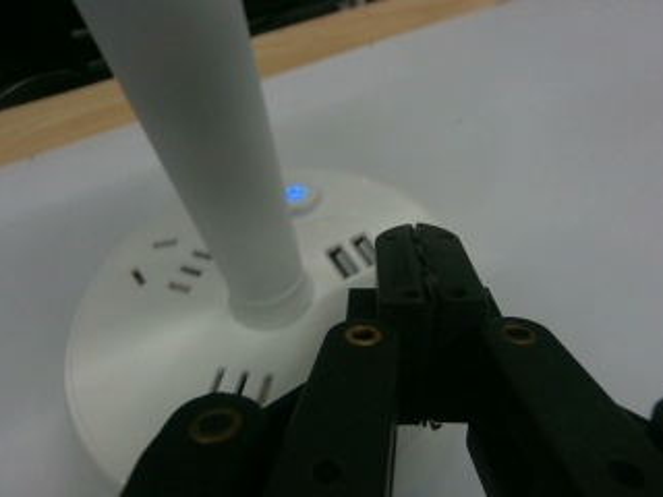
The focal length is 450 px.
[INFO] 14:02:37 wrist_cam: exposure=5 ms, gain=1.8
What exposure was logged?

The logged exposure was 5 ms.

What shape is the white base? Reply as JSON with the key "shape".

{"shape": "round"}

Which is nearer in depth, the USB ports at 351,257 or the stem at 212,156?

the stem

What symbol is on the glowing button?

A power symbol

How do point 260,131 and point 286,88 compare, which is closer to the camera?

point 260,131

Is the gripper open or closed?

The gripper is closed.

